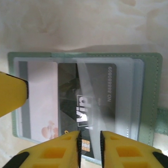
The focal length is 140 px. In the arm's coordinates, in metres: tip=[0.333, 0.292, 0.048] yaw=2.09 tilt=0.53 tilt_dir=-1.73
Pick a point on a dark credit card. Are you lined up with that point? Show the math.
Dark credit card: at (69, 91)
Where the gripper would land: (103, 123)
Error right in the picture ≈ -0.032 m
Error up in the picture ≈ 0.026 m
Picture right, in the arm's axes = (cos(yaw), sin(yaw)) = (cos(2.09), sin(2.09)) = (-0.496, 0.868)
Picture up, in the arm's axes = (-sin(yaw), cos(yaw)) = (-0.868, -0.496)
Move = error right × picture right + error up × picture up = -0.032 × (-0.496, 0.868) + 0.026 × (-0.868, -0.496) = (-0.007, -0.041) m
Goal = tip + move = (0.333, 0.292) + (-0.007, -0.041) = (0.326, 0.251) m
Distance to move = √((-0.007)² + (-0.041)²) = 0.042 m
Lined up (within 0.02 m)? 0.042 ≥ 0.02, so no
